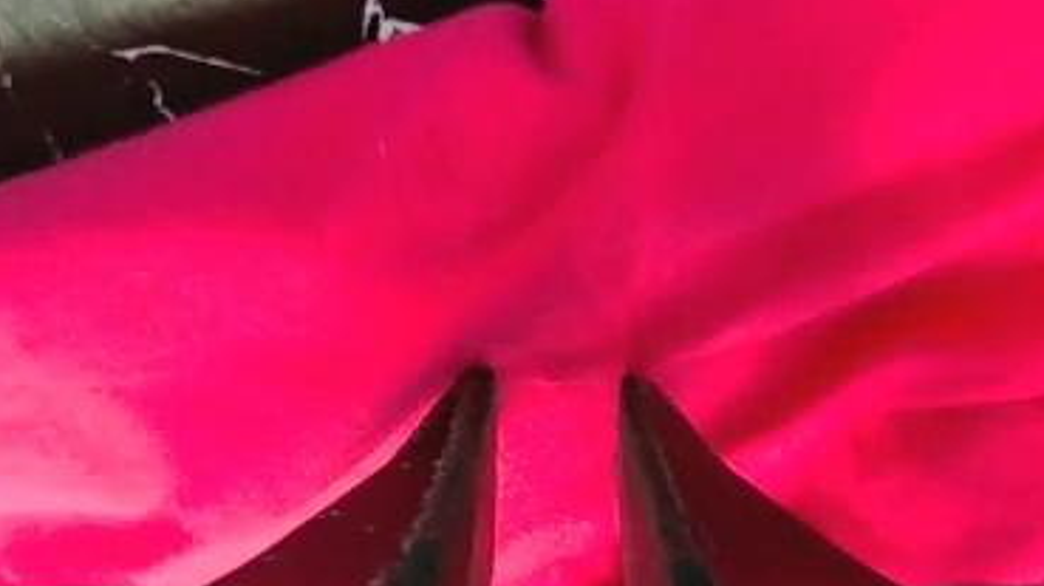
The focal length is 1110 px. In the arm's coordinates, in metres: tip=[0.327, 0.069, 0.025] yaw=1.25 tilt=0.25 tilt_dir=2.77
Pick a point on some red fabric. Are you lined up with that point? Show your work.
Red fabric: at (1002, 165)
Going straight down, the gripper lands at: (552, 405)
Error right in the picture ≈ 0.051 m
Error up in the picture ≈ 0.040 m
Picture right, in the arm's axes = (cos(yaw), sin(yaw)) = (cos(1.25), sin(1.25)) = (0.315, 0.949)
Picture up, in the arm's axes = (-sin(yaw), cos(yaw)) = (-0.949, 0.315)
Move = error right · picture right + error up · picture up = 0.051 · (0.315, 0.949) + 0.040 · (-0.949, 0.315) = (-0.022, 0.061) m
Target = tip + move = (0.327, 0.069) + (-0.022, 0.061) = (0.305, 0.130) m
Distance to move = √((-0.022)² + 0.061²) = 0.065 m
Lined up (within 0.02 m)? 0.065 ≥ 0.02, so no
